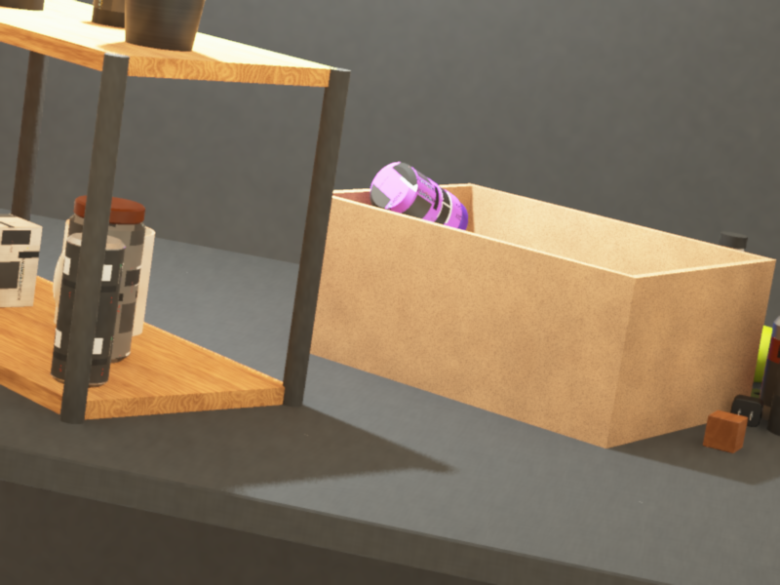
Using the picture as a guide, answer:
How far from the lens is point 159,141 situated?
2954 millimetres

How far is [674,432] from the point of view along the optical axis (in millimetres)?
2168

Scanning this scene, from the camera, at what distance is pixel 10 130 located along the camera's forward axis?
299.7cm

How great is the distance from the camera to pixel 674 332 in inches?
83.48

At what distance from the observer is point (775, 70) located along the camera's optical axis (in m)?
2.767

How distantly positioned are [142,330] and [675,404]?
21.61 inches

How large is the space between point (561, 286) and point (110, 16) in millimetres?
511

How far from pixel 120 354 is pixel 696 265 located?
66.3 centimetres

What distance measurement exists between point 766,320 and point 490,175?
0.414m

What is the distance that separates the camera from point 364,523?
67.65 inches

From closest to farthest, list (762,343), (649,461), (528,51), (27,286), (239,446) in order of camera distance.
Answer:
(239,446)
(649,461)
(27,286)
(762,343)
(528,51)

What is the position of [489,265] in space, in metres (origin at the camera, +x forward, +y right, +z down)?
(2.127, 0.100, -0.027)

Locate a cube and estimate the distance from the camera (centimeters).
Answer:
(724,431), 211.8 centimeters

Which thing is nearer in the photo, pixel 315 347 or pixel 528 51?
pixel 315 347

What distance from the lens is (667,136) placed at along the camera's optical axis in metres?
2.809

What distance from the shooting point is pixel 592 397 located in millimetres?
2067

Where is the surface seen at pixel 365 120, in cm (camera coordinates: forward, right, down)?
(288.9, -3.4, -23.4)
